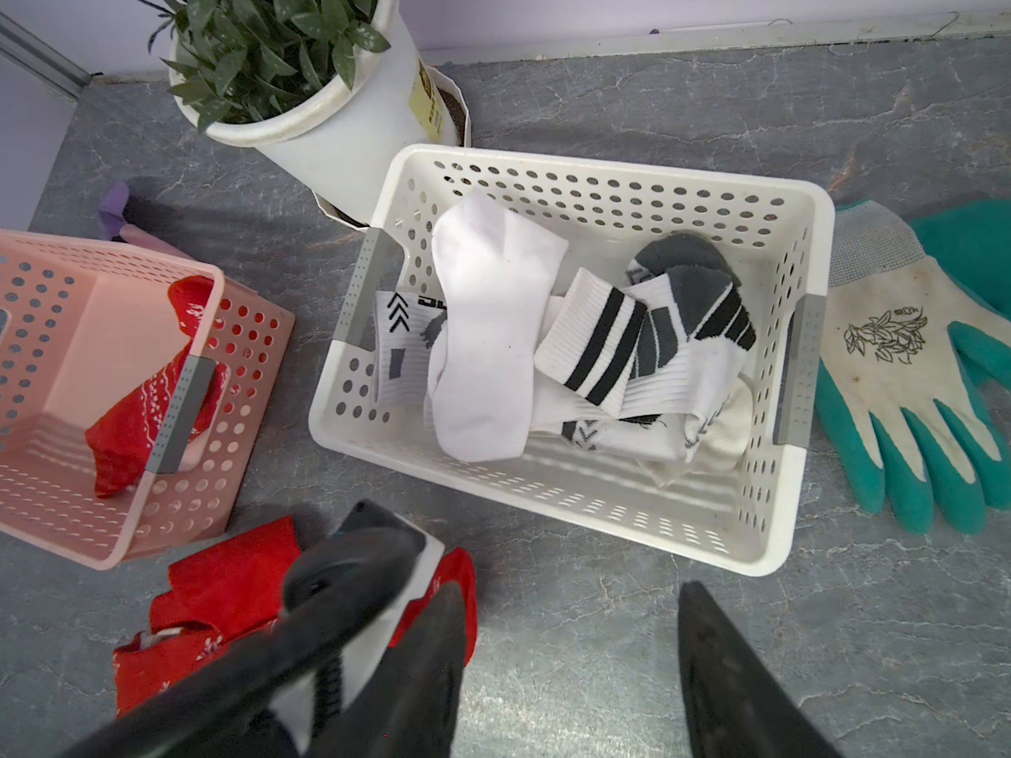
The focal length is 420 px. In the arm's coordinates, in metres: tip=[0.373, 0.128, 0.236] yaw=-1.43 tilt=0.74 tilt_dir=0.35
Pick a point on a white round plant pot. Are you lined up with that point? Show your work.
White round plant pot: pixel (334, 140)
Going straight down, the gripper lands at: (617, 541)
Gap right in the picture ≈ -0.180 m
Gap up in the picture ≈ 0.232 m
Picture right, in the arm's axes = (cos(yaw), sin(yaw)) = (cos(-1.43), sin(-1.43)) = (0.140, -0.990)
Picture up, in the arm's axes = (-sin(yaw), cos(yaw)) = (0.990, 0.140)
Move = gap right * picture right + gap up * picture up = -0.180 * (0.140, -0.990) + 0.232 * (0.990, 0.140) = (0.204, 0.211) m
New position = tip + move = (0.373, 0.128) + (0.204, 0.211) = (0.577, 0.339) m
Distance to move = sqrt(0.204^2 + 0.211^2) = 0.293 m
Lined up (within 0.02 m)? 0.293 >= 0.02, so no
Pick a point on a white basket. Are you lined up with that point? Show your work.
White basket: pixel (718, 519)
Going straight down, the gripper lands at: (617, 541)
Gap right in the picture ≈ 0.063 m
Gap up in the picture ≈ 0.007 m
Picture right, in the arm's axes = (cos(yaw), sin(yaw)) = (cos(-1.43), sin(-1.43)) = (0.140, -0.990)
Picture up, in the arm's axes = (-sin(yaw), cos(yaw)) = (0.990, 0.140)
Move = gap right * picture right + gap up * picture up = 0.063 * (0.140, -0.990) + 0.007 * (0.990, 0.140) = (0.016, -0.061) m
New position = tip + move = (0.373, 0.128) + (0.016, -0.061) = (0.389, 0.067) m
Distance to move = sqrt(0.016^2 + (-0.061)^2) = 0.063 m
Lined up (within 0.02 m)? 0.063 >= 0.02, so no
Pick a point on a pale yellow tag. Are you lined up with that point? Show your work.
Pale yellow tag: pixel (427, 103)
Going straight down, the gripper lands at: (617, 541)
Gap right in the picture ≈ -0.142 m
Gap up in the picture ≈ 0.294 m
Picture right, in the arm's axes = (cos(yaw), sin(yaw)) = (cos(-1.43), sin(-1.43)) = (0.140, -0.990)
Picture up, in the arm's axes = (-sin(yaw), cos(yaw)) = (0.990, 0.140)
Move = gap right * picture right + gap up * picture up = -0.142 * (0.140, -0.990) + 0.294 * (0.990, 0.140) = (0.271, 0.182) m
New position = tip + move = (0.373, 0.128) + (0.271, 0.182) = (0.644, 0.310) m
Distance to move = sqrt(0.271^2 + 0.182^2) = 0.326 m
Lined up (within 0.02 m)? 0.326 >= 0.02, so no
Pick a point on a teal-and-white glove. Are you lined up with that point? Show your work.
Teal-and-white glove: pixel (920, 446)
Going straight down, the gripper lands at: (617, 541)
Gap right in the picture ≈ 0.183 m
Gap up in the picture ≈ 0.051 m
Picture right, in the arm's axes = (cos(yaw), sin(yaw)) = (cos(-1.43), sin(-1.43)) = (0.140, -0.990)
Picture up, in the arm's axes = (-sin(yaw), cos(yaw)) = (0.990, 0.140)
Move = gap right * picture right + gap up * picture up = 0.183 * (0.140, -0.990) + 0.051 * (0.990, 0.140) = (0.076, -0.174) m
New position = tip + move = (0.373, 0.128) + (0.076, -0.174) = (0.449, -0.046) m
Distance to move = sqrt(0.076^2 + (-0.174)^2) = 0.190 m
Lined up (within 0.02 m)? 0.190 >= 0.02, so no
